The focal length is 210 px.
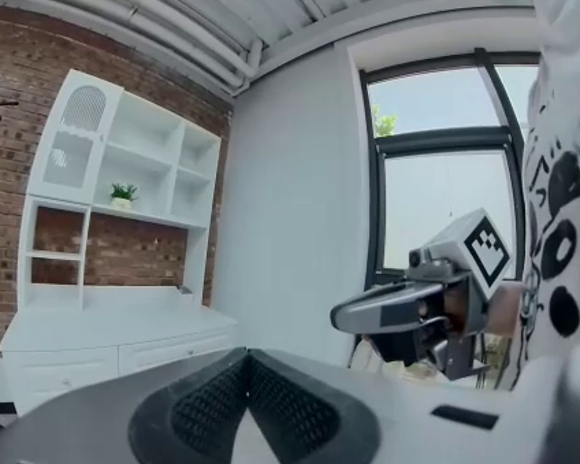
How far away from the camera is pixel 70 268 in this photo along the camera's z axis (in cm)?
73.9

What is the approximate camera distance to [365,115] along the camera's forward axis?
4.575ft

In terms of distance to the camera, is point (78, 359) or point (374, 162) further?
point (374, 162)

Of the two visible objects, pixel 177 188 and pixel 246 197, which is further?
pixel 246 197

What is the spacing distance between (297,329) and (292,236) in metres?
0.576

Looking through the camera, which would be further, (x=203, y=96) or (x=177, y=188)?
(x=203, y=96)

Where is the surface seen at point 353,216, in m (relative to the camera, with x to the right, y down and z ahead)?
(0.345, -0.082, 1.135)

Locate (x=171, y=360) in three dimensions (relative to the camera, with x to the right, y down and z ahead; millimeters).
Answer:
(-472, 542, 672)

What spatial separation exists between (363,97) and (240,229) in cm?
136.4

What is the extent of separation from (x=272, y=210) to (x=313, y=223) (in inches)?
12.83

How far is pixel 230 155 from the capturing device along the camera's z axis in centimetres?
176.0

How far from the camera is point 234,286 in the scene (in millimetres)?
1495

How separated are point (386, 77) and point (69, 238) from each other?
95.76 inches

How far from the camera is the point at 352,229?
112.8 cm

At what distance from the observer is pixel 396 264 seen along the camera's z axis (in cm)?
123.2

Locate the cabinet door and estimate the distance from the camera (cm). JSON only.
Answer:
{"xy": [81, 125], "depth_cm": 59.9}

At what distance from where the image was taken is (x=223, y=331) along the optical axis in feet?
3.058

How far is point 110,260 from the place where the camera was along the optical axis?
95.1 centimetres
